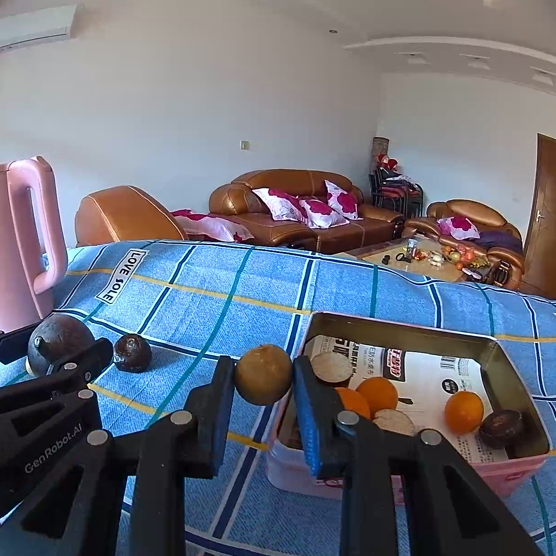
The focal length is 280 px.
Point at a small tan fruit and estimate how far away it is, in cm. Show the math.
Pixel: (263, 374)
Endpoints: (260, 405), (265, 344)
Apparent size = √((265 - 260)² + (405 - 344)²) = 61 px
Physical size ≈ 2.6 cm
Distance = focal length · physical size / apparent size = 280 · 2.6 / 61 = 11.9 cm
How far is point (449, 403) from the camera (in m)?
0.173
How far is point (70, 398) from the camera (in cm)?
8.7
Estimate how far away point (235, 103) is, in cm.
224.6
